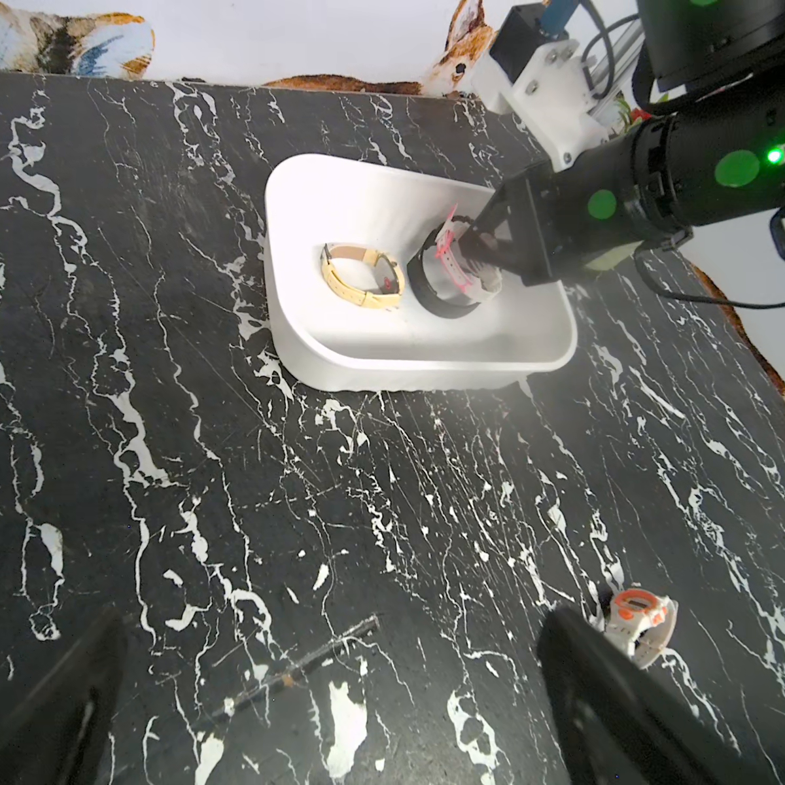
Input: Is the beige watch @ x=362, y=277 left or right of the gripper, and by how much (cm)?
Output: 2.3 centimetres to the right.
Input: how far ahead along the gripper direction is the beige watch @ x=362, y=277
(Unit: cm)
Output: 30.1 centimetres.
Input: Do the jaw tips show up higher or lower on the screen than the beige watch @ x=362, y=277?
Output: Lower.
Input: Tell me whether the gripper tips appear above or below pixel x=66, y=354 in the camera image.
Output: Below.
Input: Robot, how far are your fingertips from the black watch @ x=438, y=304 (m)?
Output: 0.305 metres.
